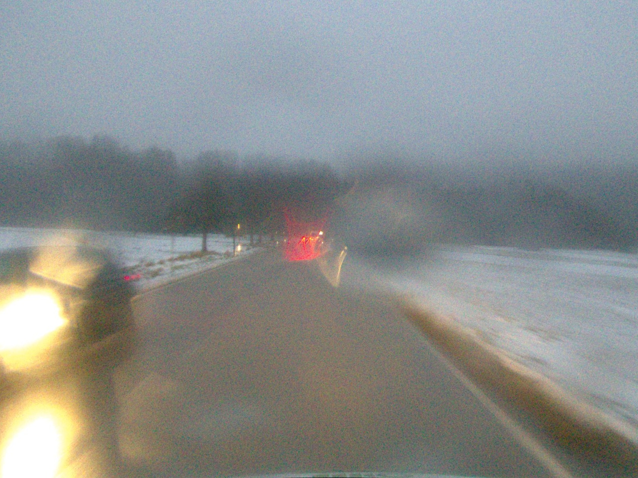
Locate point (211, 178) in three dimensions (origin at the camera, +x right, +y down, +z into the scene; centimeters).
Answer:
(-895, -480, 5370)

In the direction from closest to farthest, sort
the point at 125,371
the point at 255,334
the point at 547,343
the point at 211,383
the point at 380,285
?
1. the point at 211,383
2. the point at 125,371
3. the point at 255,334
4. the point at 547,343
5. the point at 380,285

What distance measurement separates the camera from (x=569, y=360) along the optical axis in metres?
9.38

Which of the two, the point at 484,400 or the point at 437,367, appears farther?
the point at 437,367

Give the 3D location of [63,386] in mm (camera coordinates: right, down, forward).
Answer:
(-3022, 1666, 7671)

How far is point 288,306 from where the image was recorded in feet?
46.6

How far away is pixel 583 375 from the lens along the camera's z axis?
7.94m

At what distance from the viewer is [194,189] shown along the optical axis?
2185 inches

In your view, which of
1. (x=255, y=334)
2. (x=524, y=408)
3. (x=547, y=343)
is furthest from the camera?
(x=547, y=343)

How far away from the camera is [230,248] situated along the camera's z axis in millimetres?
48384

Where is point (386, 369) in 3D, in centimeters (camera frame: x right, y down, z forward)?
(79, 145, 753)

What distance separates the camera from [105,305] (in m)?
8.80

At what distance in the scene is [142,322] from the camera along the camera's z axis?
418 inches

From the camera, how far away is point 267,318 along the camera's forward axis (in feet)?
40.8

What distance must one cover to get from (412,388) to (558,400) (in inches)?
55.1

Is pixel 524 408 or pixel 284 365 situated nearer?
pixel 524 408

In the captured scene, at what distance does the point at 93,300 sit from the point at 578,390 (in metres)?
5.89

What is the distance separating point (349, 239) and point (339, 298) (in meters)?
32.4

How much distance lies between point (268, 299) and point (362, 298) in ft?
7.59

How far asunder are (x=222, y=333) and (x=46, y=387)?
3074 millimetres

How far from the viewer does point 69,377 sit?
798cm

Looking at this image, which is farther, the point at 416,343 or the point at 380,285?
the point at 380,285

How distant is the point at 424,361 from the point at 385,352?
0.74 m
